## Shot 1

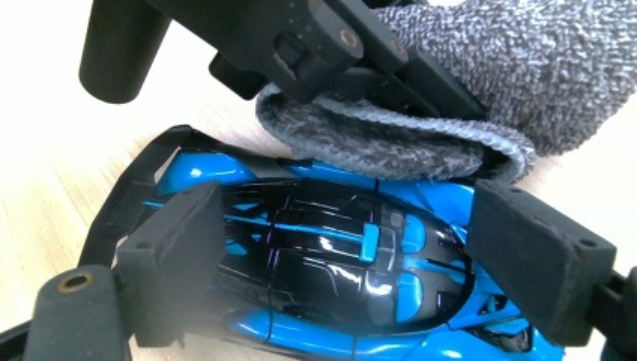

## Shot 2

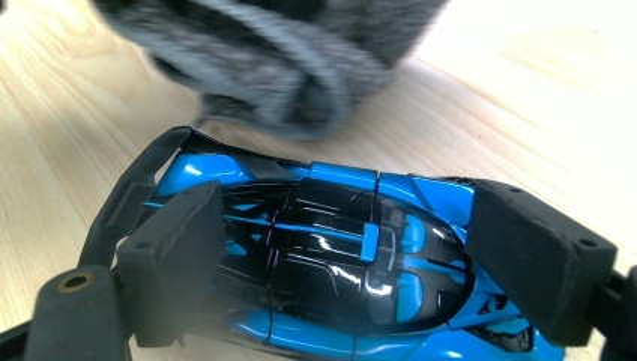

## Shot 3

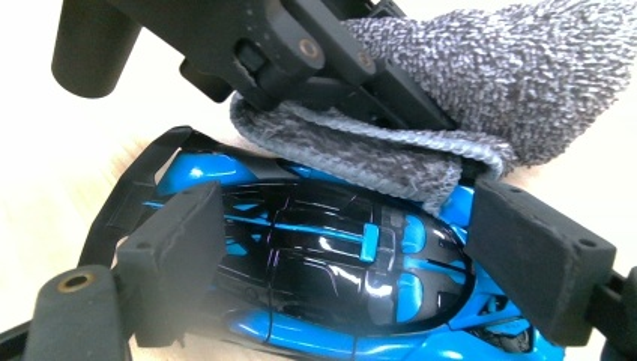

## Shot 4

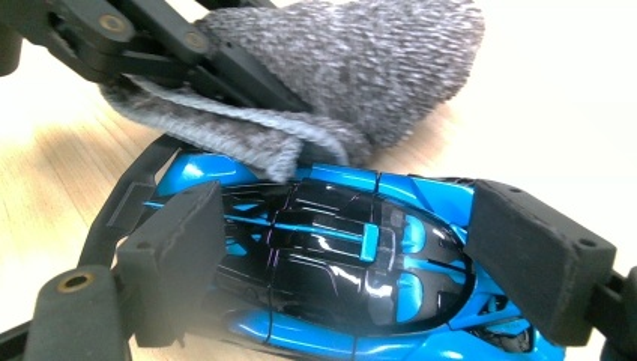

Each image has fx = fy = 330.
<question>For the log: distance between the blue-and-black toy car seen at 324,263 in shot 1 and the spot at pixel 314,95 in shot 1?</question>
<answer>roughly 4.6 cm</answer>
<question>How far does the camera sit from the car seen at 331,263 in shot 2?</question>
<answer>Roughly 9.0 cm from the viewpoint.</answer>
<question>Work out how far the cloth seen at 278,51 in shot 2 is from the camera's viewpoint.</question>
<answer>Approximately 11.4 cm.</answer>
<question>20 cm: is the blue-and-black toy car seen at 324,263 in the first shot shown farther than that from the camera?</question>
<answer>No.</answer>
